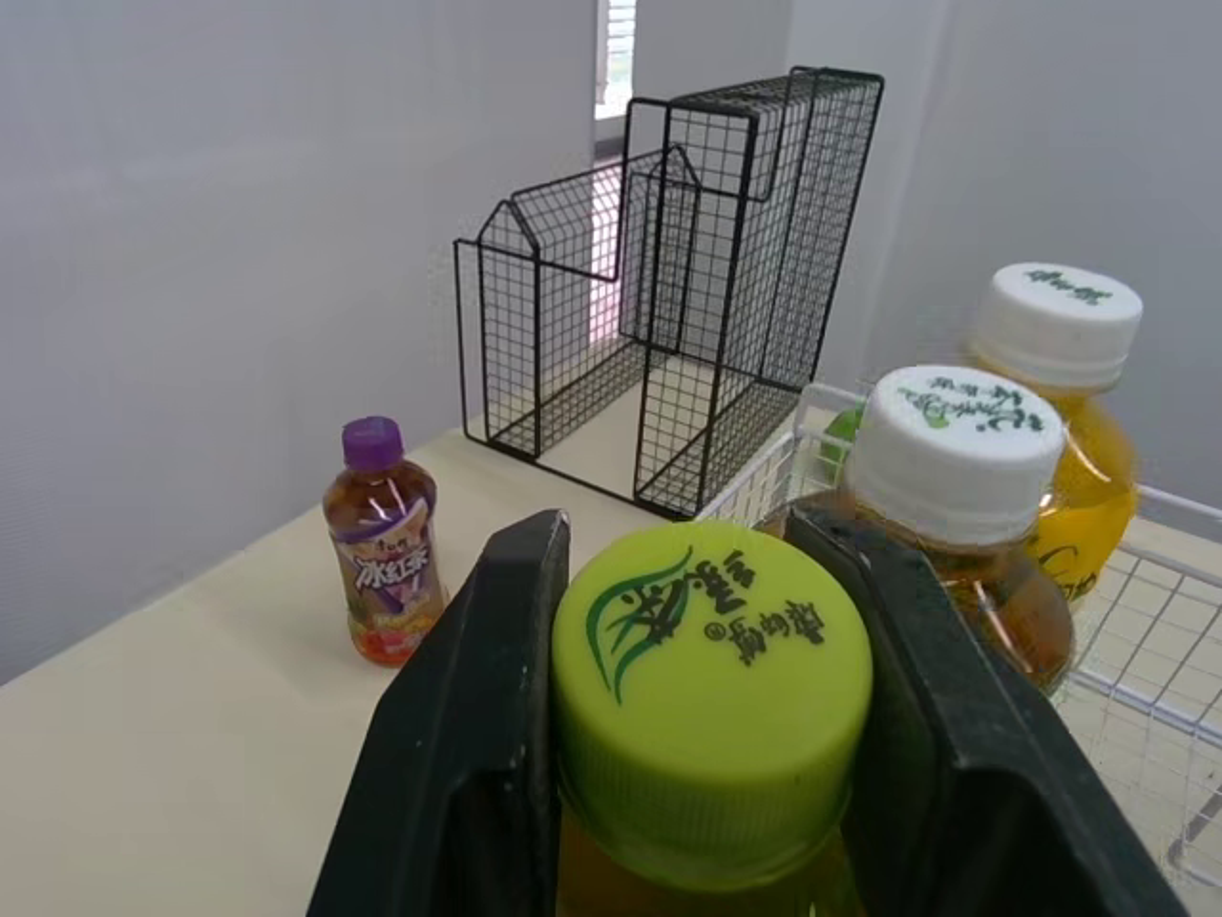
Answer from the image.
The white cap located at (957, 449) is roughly 2.7cm across.
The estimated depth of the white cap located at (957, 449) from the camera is 10.2cm.
